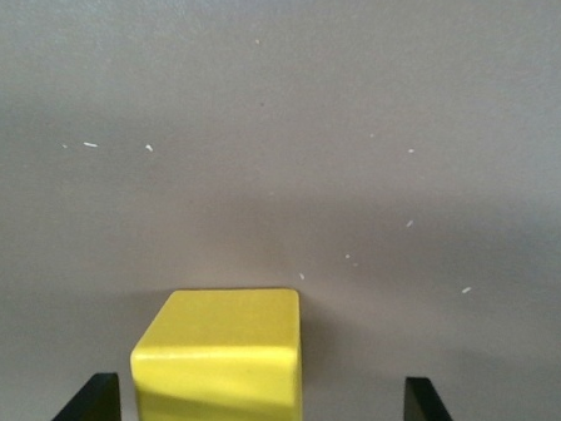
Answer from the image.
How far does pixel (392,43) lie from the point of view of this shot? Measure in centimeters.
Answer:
16.8 centimeters
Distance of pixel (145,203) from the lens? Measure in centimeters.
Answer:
18.4 centimeters
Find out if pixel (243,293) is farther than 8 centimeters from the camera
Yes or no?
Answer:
Yes
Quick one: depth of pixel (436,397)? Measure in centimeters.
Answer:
13.1 centimeters
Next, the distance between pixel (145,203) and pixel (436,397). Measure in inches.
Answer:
4.7 inches
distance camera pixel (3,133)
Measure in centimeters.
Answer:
18.0 centimeters
